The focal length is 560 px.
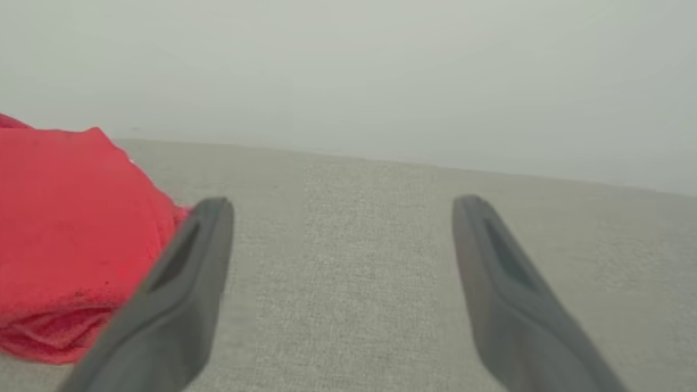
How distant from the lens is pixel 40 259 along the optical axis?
269 millimetres

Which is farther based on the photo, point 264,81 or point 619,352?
point 264,81

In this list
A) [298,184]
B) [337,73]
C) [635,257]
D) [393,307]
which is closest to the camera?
[393,307]

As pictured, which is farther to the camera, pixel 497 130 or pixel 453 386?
pixel 497 130

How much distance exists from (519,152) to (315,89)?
263mm

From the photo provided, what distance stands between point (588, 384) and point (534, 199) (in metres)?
0.420

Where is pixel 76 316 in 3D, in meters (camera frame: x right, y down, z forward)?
(-0.133, 0.059, 0.276)

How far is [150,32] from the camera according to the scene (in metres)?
0.663

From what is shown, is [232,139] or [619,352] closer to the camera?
[619,352]

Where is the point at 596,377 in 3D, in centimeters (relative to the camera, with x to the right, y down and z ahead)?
(2.9, 2.2, 6.5)

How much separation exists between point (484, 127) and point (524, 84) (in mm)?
69

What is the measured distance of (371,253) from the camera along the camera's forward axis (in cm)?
36.8

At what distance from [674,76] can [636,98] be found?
0.047 m

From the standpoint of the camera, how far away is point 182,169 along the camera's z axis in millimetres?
480

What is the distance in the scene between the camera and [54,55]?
690 millimetres

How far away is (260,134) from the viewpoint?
2.319 ft

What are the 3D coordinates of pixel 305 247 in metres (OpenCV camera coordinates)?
(-0.029, 0.034, 0.372)

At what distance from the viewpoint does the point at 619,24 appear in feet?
1.978

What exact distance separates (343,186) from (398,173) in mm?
62

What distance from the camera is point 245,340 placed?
295mm

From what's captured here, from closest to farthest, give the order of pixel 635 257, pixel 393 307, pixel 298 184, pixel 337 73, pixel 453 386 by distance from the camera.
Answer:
1. pixel 453 386
2. pixel 393 307
3. pixel 635 257
4. pixel 298 184
5. pixel 337 73

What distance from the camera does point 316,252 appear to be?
36.8cm

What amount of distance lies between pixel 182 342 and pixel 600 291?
1.064ft
